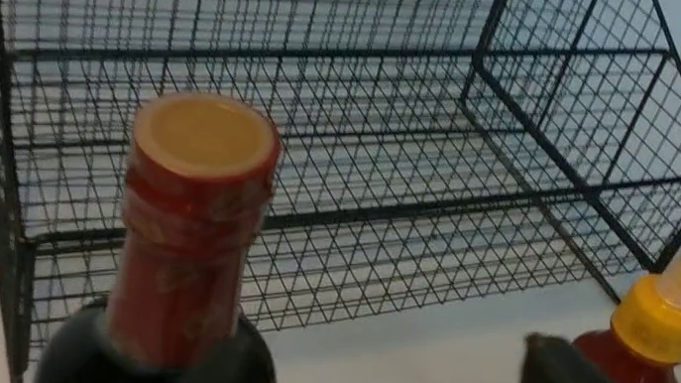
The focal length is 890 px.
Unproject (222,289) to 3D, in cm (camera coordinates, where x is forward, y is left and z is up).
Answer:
(21.7, 2.8, -2.3)

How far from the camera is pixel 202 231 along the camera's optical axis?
0.198 metres

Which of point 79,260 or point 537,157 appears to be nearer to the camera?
point 79,260

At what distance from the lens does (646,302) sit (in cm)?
34.4

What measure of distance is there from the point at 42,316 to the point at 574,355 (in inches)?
15.32

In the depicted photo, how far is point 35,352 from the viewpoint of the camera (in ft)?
1.413

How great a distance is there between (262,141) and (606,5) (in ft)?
2.195

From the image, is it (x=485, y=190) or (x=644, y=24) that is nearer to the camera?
(x=485, y=190)

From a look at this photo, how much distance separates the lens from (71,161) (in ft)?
1.792

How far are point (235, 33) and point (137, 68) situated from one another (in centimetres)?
7.8

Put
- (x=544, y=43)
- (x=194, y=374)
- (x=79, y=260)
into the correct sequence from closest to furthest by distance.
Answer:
(x=194, y=374) < (x=79, y=260) < (x=544, y=43)

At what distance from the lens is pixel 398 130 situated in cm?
67.7

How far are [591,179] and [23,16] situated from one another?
0.431 m

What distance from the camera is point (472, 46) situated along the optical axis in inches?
30.28

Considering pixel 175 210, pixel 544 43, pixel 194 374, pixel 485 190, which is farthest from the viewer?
pixel 544 43

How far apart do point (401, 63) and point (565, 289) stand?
0.260 metres

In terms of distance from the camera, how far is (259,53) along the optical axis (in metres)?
0.669

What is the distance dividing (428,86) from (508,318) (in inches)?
10.17

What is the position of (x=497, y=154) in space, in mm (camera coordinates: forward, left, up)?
(690, -122, 29)

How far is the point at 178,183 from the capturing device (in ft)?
0.623

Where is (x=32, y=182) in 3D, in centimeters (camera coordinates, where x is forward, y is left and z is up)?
(52.2, 17.6, 0.6)

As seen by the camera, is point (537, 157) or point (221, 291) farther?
point (537, 157)

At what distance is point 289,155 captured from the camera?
0.613 metres
